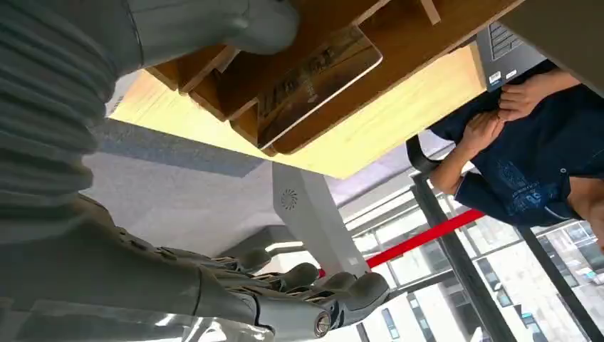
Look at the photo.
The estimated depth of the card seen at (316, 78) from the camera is 11.7 cm.
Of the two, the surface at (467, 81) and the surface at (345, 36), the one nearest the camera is the surface at (345, 36).
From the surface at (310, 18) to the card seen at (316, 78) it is 3.6 cm.
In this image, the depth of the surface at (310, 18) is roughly 13.4 cm.
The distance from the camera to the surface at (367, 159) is 58.4 cm.
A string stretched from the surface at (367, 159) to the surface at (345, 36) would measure 47.8 cm.
